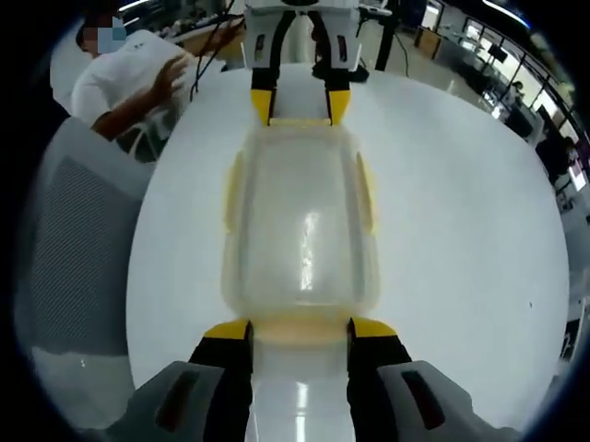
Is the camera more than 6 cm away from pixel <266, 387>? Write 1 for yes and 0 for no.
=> 1
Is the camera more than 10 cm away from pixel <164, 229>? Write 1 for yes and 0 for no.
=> 1
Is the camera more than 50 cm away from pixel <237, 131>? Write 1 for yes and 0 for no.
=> 0
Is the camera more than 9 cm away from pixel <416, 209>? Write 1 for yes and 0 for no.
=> 1
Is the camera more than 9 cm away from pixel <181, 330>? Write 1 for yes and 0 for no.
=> 1
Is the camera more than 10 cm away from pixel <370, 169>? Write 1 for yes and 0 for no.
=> 1
